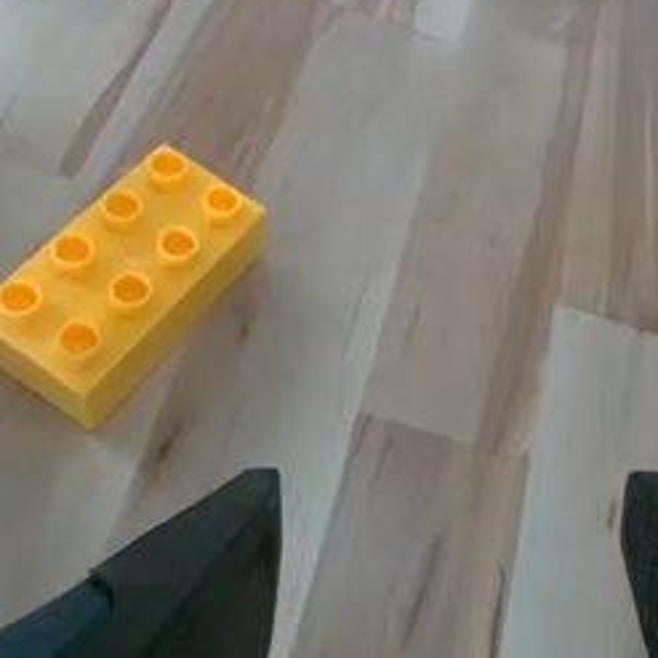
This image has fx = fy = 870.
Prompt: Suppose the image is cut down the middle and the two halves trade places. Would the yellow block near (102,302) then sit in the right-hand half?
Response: Yes.

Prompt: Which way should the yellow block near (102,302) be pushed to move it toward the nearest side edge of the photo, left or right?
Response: Left.

